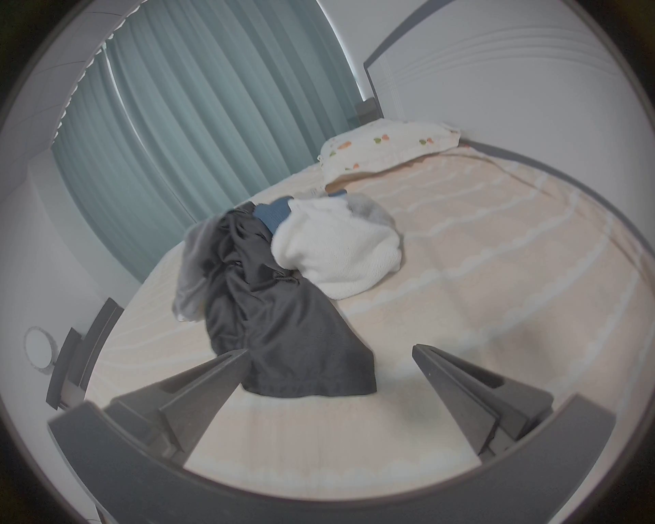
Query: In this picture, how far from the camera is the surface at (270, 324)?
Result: Depth: 19.5 cm.
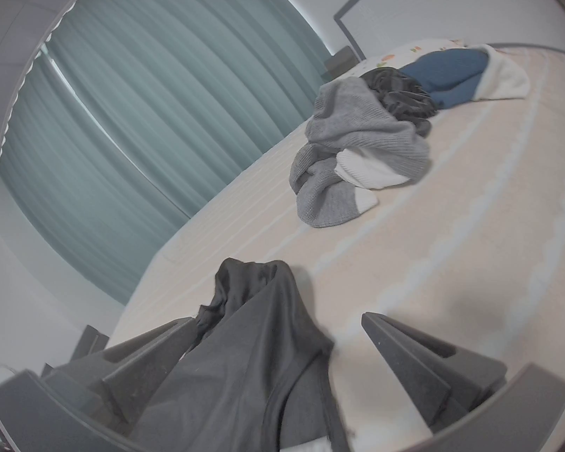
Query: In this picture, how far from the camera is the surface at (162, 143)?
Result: Depth: 111.1 cm.
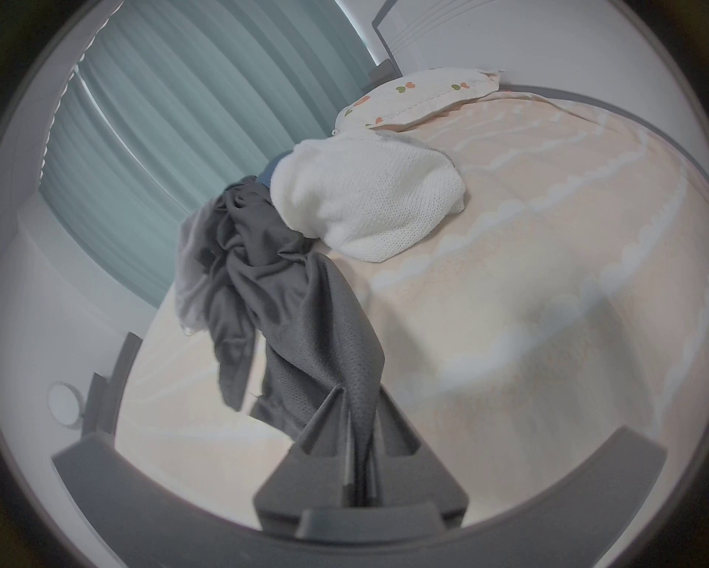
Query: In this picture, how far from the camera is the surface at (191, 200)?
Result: Depth: 112.0 cm.
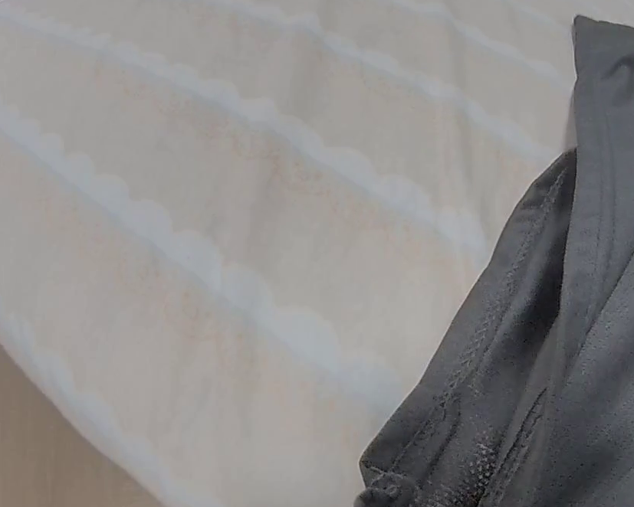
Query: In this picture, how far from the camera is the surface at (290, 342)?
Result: Depth: 14.0 cm.
